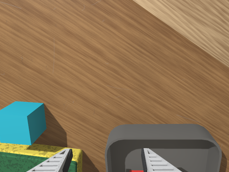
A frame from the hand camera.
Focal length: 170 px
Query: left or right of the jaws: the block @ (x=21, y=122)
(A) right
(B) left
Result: B
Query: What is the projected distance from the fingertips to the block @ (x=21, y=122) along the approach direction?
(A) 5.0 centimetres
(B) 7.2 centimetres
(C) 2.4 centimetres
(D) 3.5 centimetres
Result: D
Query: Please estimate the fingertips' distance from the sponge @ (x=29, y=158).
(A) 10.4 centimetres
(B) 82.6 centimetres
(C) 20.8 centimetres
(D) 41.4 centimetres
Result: A
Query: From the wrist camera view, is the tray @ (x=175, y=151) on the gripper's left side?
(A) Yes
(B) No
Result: B
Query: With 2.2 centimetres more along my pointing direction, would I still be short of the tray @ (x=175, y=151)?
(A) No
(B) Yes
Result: B
